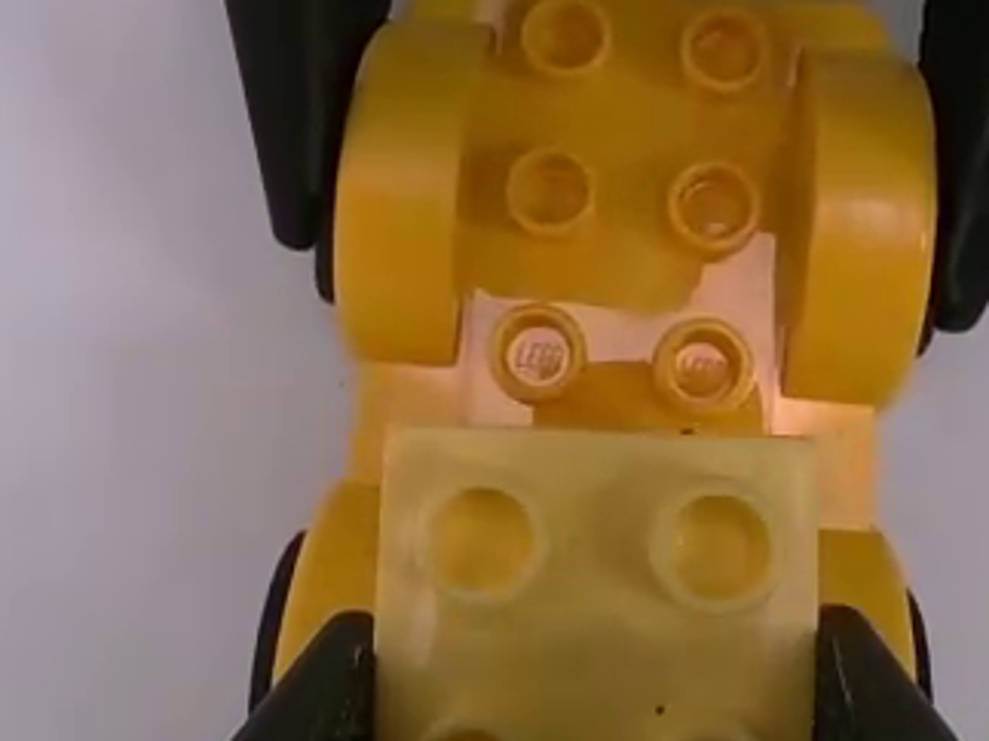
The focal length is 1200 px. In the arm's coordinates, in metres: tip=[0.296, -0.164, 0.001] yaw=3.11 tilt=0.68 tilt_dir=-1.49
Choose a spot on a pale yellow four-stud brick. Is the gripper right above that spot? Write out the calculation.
Pale yellow four-stud brick: at (601, 546)
Going straight down, the gripper lands at: (571, 684)
Gap right in the picture ≈ 0.003 m
Gap up in the picture ≈ 0.010 m
Picture right, in the arm's axes = (cos(yaw), sin(yaw)) = (cos(3.11), sin(3.11)) = (-1.000, 0.032)
Picture up, in the arm's axes = (-sin(yaw), cos(yaw)) = (-0.032, -1.000)
Move = gap right × picture right + gap up × picture up = 0.003 × (-1.000, 0.032) + 0.010 × (-0.032, -1.000) = (-0.003, -0.010) m
Target = tip + move = (0.296, -0.164) + (-0.003, -0.010) = (0.293, -0.174) m
Distance to move = √((-0.003)² + (-0.010)²) = 0.010 m
Lined up (within 0.02 m)? 0.010 < 0.02, so yes
